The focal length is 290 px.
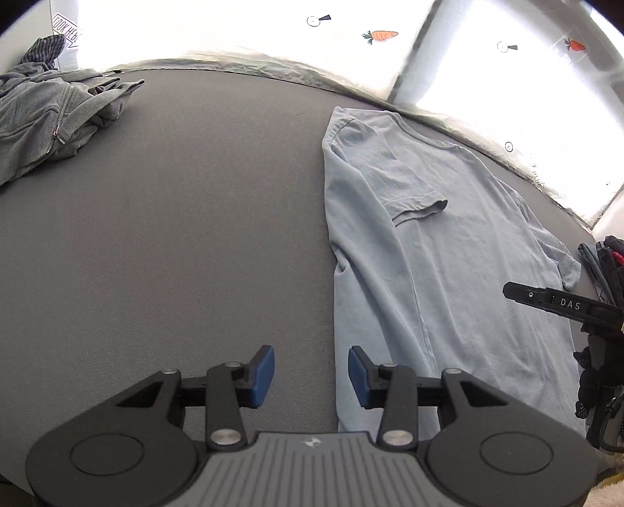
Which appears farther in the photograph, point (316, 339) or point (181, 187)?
point (181, 187)

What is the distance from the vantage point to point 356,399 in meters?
0.218

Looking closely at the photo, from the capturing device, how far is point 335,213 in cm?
30.5

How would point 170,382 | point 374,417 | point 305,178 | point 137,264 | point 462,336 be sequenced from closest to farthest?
1. point 170,382
2. point 374,417
3. point 137,264
4. point 462,336
5. point 305,178

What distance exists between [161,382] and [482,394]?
0.105m

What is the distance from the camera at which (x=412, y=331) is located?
25.1 cm

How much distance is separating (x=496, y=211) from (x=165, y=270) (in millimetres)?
534

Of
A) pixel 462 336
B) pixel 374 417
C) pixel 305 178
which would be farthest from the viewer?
pixel 305 178

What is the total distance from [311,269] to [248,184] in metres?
0.131

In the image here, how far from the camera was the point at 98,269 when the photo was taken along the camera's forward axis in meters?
0.217

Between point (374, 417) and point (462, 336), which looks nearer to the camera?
point (374, 417)

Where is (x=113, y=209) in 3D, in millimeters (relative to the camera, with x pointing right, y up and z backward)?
(-212, 81, -253)

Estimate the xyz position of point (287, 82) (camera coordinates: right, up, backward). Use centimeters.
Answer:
(-5.1, 43.5, -51.7)

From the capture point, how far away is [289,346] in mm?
231

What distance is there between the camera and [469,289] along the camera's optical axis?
1.041ft

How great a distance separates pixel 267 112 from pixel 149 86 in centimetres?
27.3

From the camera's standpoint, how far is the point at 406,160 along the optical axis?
43.0 cm

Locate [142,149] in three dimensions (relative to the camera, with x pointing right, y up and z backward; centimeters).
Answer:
(-22.5, 18.0, -31.1)

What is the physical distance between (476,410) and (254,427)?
0.167 meters

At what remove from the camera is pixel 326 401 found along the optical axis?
0.215 meters

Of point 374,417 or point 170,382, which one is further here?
point 374,417

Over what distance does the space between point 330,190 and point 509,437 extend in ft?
1.014

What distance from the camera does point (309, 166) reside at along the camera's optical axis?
362 millimetres
